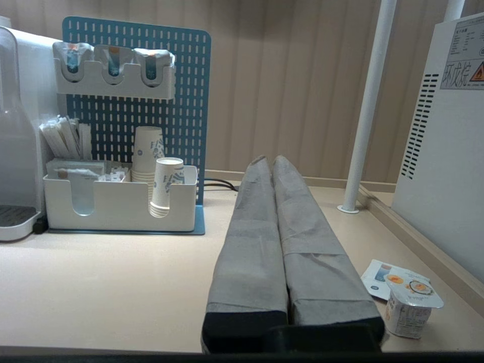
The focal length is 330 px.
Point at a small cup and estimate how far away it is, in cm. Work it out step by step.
Pixel: (148, 135)
Endpoints: (148, 126), (148, 173)
Size in the image = 173 - 126 = 47 px
Real size ≈ 9.5 cm
Distance = focal length · real size / size in the image = 330 · 9.5 / 47 = 66.7 cm
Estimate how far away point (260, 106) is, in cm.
98.7
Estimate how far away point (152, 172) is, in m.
0.675
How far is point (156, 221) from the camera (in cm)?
64.6
